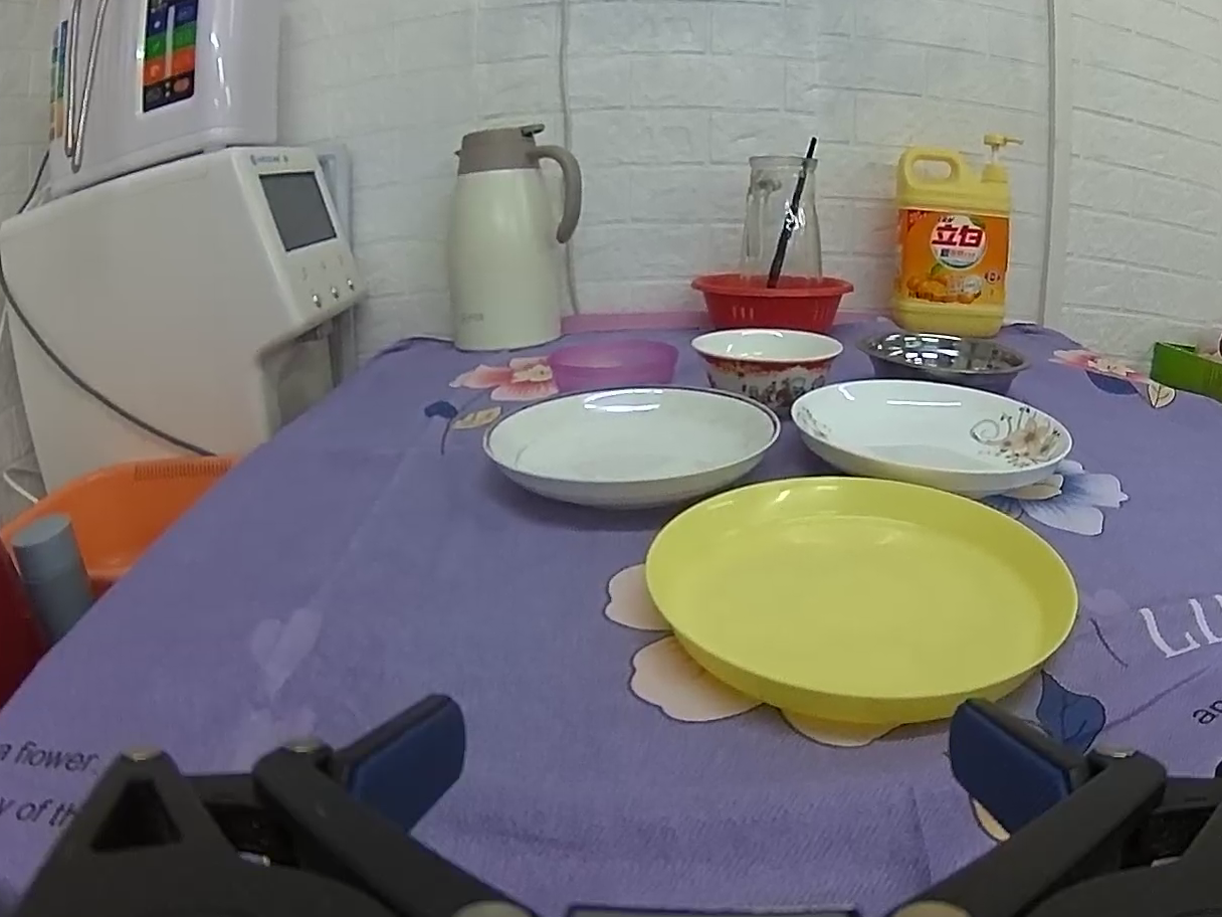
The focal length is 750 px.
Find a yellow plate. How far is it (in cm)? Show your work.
Location: (834, 599)
Edges: (647, 574), (1070, 627)
Size in pixels = sqrt((1070 - 647)^2 + (627 - 574)^2) = 426 px
Actual size ≈ 17.0 cm
Distance from the camera = focal length * actual size / size in pixels = 750 * 17.0 / 426 = 29.9 cm
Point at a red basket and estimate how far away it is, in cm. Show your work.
Location: (740, 300)
Edges: (706, 299), (839, 305)
Size in pixels = sqrt((839 - 706)^2 + (305 - 299)^2) = 133 px
Actual size ≈ 14.5 cm
Distance from the camera = focal length * actual size / size in pixels = 750 * 14.5 / 133 = 81.8 cm
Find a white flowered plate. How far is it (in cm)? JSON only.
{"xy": [941, 436], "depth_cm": 49.1}
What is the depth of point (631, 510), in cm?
39.7
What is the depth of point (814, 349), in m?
0.569
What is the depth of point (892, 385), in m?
0.516
